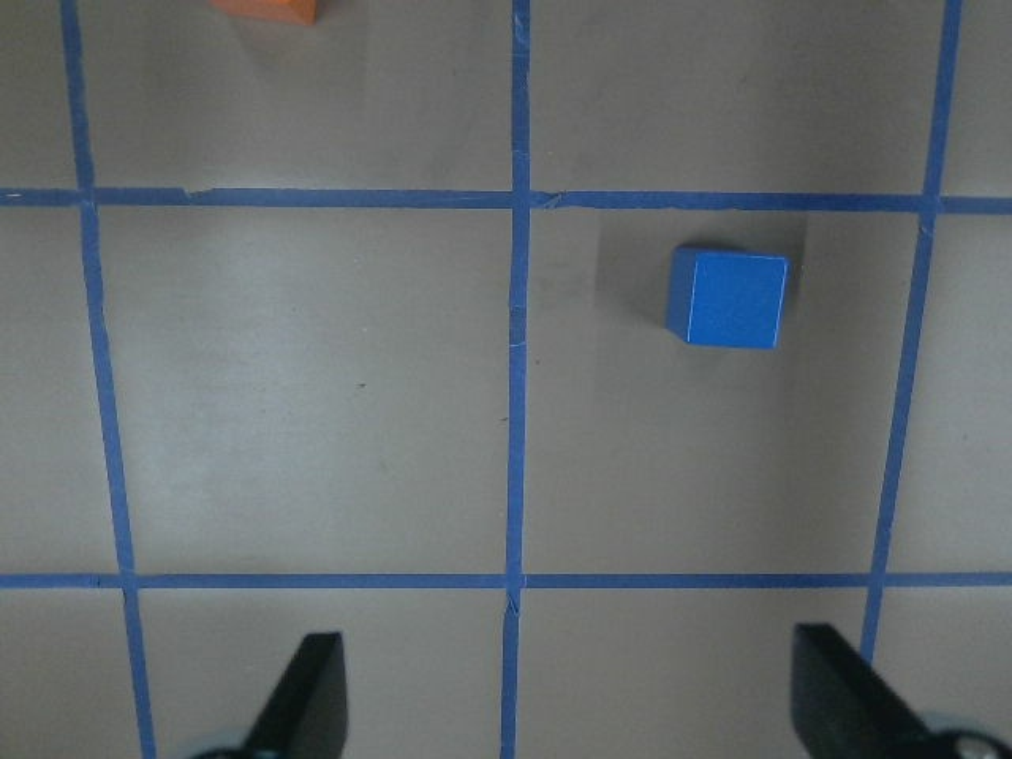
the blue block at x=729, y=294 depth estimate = 38.8 centimetres
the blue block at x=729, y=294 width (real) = 6.5 centimetres
